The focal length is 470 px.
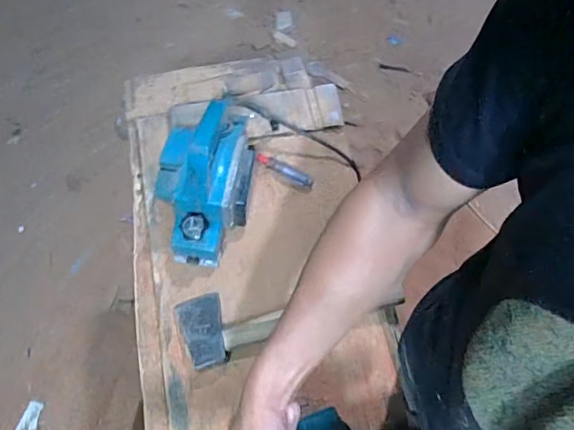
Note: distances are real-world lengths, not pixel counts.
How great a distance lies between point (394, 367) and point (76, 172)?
4.938 ft

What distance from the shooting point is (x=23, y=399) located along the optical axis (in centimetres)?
146.4

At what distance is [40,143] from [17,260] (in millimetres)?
473

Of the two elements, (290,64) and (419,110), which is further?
(419,110)

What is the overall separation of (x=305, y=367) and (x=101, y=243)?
150.0 cm

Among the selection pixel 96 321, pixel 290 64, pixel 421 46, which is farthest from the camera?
pixel 421 46

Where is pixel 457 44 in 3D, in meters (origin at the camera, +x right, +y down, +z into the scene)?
(0.744, -0.751, 2.059)

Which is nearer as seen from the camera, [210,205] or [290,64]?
[210,205]

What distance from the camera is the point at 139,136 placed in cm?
86.9

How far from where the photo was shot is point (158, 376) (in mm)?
744

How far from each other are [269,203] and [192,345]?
270mm

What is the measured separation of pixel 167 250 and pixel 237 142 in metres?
0.217

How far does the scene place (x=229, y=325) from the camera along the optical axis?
74.3 centimetres

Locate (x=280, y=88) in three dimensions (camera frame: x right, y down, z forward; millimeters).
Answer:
(-14, -252, 930)

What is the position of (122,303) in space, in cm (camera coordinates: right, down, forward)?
(-56.0, 29.7, 161.7)

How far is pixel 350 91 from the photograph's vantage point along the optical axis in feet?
6.167

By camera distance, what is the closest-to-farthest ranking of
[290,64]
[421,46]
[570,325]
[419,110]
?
[570,325] < [290,64] < [419,110] < [421,46]

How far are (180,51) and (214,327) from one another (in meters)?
1.523

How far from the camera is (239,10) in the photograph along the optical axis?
2.109 metres

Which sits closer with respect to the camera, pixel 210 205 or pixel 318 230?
pixel 210 205

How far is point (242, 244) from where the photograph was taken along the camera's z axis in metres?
0.808

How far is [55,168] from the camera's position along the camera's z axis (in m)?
1.824

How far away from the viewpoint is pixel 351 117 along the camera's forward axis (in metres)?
1.788
